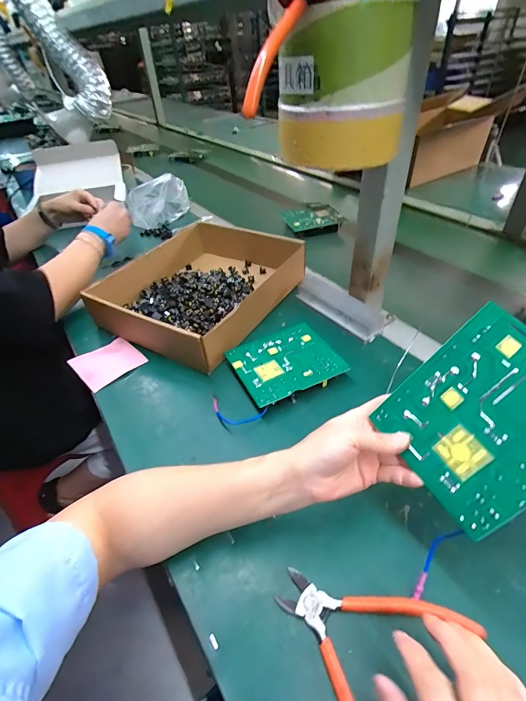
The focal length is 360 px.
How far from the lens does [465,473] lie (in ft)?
0.867

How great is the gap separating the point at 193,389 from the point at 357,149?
1.092 feet

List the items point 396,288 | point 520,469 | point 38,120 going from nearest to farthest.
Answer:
point 520,469 < point 396,288 < point 38,120

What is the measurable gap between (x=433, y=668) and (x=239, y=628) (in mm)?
149

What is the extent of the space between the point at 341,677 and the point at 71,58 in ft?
5.921

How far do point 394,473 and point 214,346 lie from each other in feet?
0.900

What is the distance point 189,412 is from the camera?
0.445 m

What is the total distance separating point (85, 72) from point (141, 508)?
5.360 ft

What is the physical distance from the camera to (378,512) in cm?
34.4

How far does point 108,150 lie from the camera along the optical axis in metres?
1.047

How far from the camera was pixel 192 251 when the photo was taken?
726mm

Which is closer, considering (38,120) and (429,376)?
(429,376)

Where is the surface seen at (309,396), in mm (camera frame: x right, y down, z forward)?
(60, 59, 463)

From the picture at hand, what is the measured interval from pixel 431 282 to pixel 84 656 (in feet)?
3.914

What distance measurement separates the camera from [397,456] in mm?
300

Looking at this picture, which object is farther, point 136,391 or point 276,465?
point 136,391

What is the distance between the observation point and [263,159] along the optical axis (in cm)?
141.4

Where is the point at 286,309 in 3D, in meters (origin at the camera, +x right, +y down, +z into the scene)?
(0.039, -0.070, 0.604)

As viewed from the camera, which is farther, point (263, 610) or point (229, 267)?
point (229, 267)

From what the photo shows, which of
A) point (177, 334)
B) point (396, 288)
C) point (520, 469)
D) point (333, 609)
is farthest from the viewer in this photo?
point (396, 288)

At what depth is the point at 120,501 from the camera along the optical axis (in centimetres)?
30.9

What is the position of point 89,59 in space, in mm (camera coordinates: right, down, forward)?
(-605, -1011, 1250)

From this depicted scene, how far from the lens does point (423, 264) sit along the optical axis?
70.2cm
